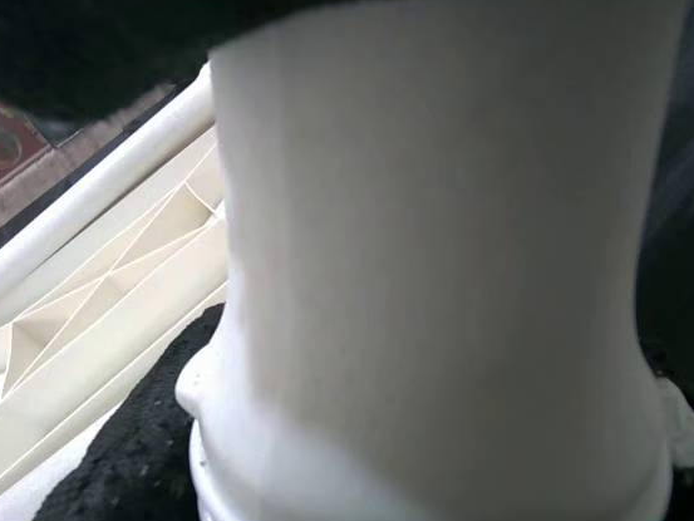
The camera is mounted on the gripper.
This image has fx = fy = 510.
the spot at pixel (339, 97) observed depth = 2.1 inches
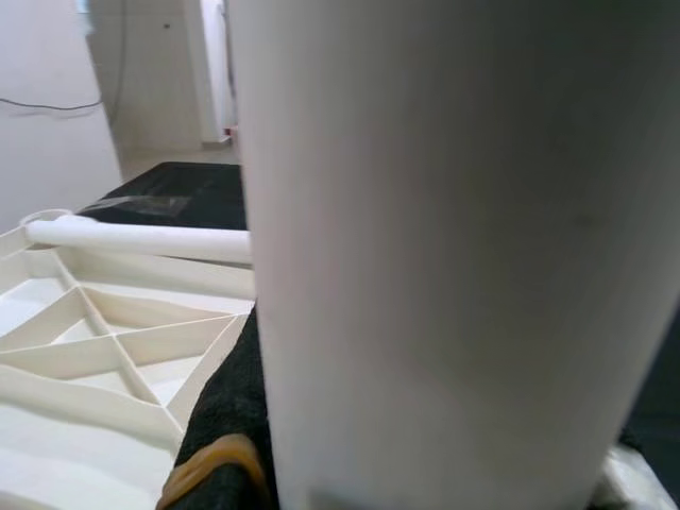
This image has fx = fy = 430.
the spot at pixel (576, 106) observed depth = 1.6 inches
